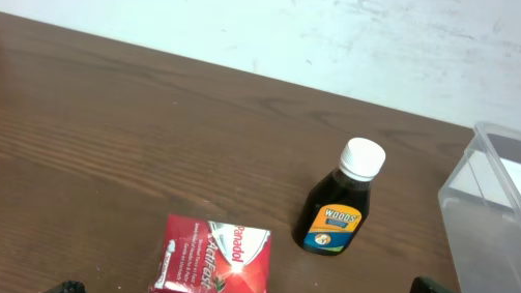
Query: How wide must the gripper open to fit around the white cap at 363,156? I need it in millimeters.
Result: 29 millimeters
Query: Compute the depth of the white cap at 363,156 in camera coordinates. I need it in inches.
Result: 9.8 inches
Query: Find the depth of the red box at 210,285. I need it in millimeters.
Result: 232 millimeters
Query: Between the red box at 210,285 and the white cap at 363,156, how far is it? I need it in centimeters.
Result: 14.4 centimeters
